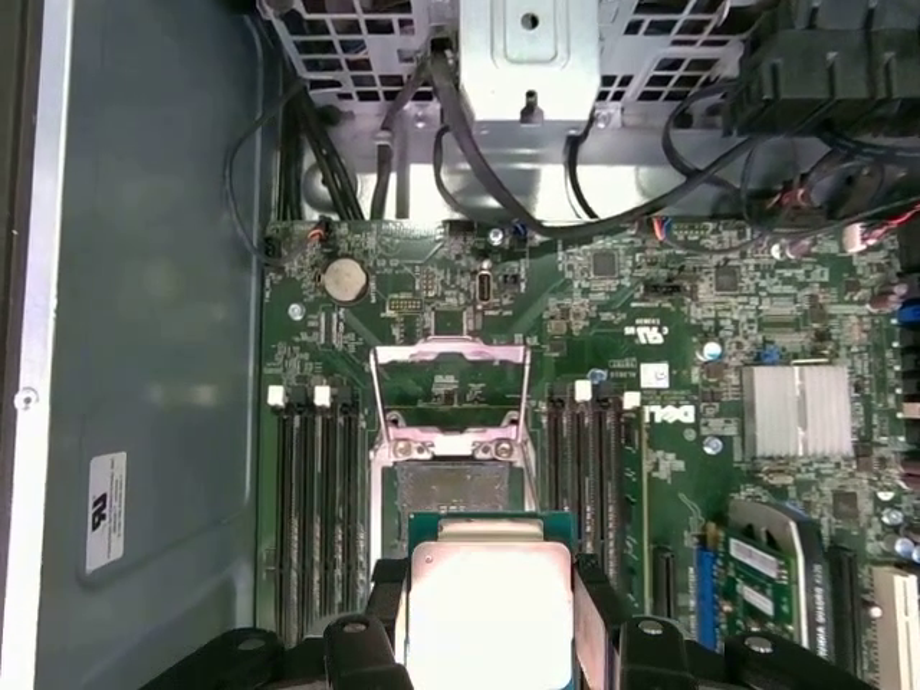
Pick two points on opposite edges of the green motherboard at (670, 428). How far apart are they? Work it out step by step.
Actual span ≈ 29.9 cm
Edge pixels: (261, 431), (902, 427)
Span in pixels = √((902 − 261)² + (431 − 427)²) = 641 px
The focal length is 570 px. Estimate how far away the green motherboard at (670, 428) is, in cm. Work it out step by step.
Depth = focal length × actual span ÷ span in pixels = 570 × 29.9 ÷ 641 = 26.6 cm
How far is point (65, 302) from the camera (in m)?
0.130
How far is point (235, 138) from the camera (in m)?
0.243
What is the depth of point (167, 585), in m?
0.188
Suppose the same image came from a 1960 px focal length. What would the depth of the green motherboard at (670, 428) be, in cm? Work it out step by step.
Depth = focal length × actual span ÷ span in pixels = 1960 × 29.9 ÷ 641 = 91.4 cm
